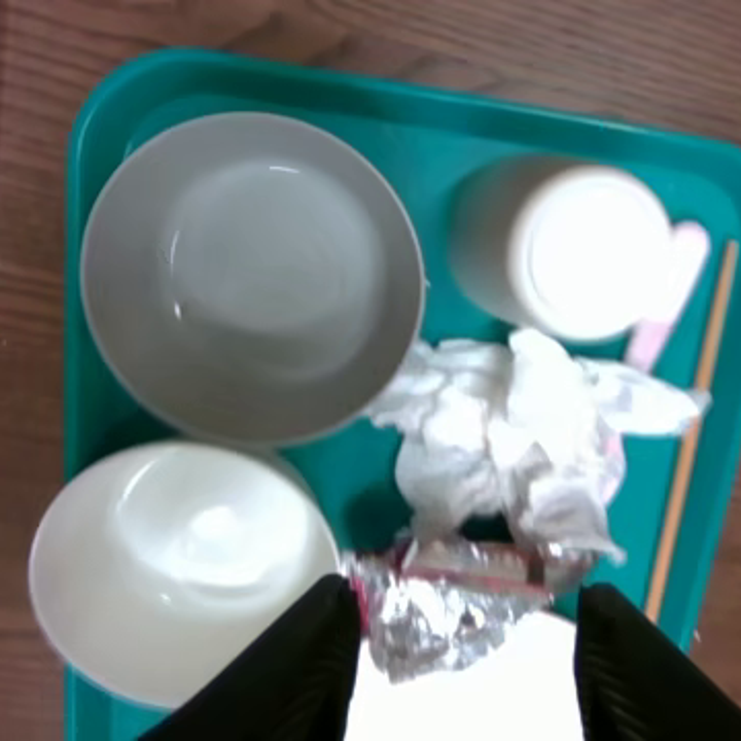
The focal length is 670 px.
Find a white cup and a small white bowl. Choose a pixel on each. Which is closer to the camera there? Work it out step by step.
White cup: at (560, 223), depth: about 21.4 cm
Small white bowl: at (186, 542), depth: about 30.7 cm
Comparison: 21.4 < 30.7
Answer: white cup
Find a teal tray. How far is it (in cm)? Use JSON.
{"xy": [429, 134], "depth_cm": 28.1}
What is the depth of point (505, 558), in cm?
27.1
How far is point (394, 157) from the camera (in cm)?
28.1
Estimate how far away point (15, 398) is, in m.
0.29
